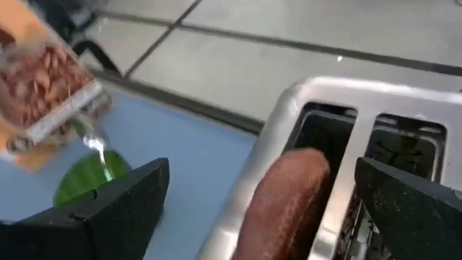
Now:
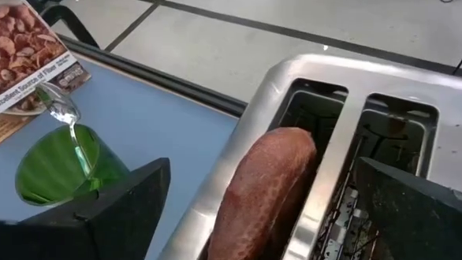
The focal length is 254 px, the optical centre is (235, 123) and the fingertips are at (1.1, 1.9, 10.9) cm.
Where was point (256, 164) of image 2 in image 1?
[272, 185]
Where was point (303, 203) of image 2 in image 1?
[320, 221]
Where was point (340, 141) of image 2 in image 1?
[352, 160]
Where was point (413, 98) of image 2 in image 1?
[421, 117]
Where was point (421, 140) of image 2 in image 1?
[433, 155]
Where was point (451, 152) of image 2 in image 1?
out of view
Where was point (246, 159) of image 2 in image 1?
[263, 181]
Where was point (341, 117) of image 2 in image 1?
[352, 136]
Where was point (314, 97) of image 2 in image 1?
[326, 118]
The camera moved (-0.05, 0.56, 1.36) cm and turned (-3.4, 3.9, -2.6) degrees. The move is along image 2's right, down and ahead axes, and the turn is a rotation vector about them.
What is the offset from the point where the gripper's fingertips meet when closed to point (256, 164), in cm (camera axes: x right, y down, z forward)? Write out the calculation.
In image 1: (272, 185)
Lens distortion: small
Without the rotation = (272, 185) rotated by (3.4, -3.9, 2.6) degrees = (252, 170)
Shift in y = 170 - 164 = 6 px, too small to triangulate
Estimated depth ≈ 11.7 cm
Right of the camera = (x - centre x) × depth / focal length = (256 - 235) × 11.7 / 254 = 1.0 cm
Down from the camera = (y - centre y) × depth / focal length = (164 - 123) × 11.7 / 254 = 1.9 cm
Offset = (right, down, depth) - fingertips = (1.0, 1.9, 11.7) - (1.1, 1.9, 10.9) = (-0.1, 0.0, 0.8) cm
Between the fingers? maybe
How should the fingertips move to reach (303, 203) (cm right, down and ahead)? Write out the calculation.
In image 1: (320, 221)
Lens distortion: small
Without the rotation = (320, 221) rotated by (3.4, -3.9, 2.6) degrees = (296, 206)
Shift in x = 296 - 303 = -7 px, too small to triangulate
Estimated depth ≈ 13.1 cm
Right of the camera = (x - centre x) × depth / focal length = (303 - 235) × 13.1 / 254 = 3.5 cm
Down from the camera = (y - centre y) × depth / focal length = (203 - 123) × 13.1 / 254 = 4.1 cm
Offset = (right, down, depth) - fingertips = (3.5, 4.1, 13.1) - (1.1, 1.9, 10.9) = (2.4, 2.2, 2.2) cm
Between the fingers? no
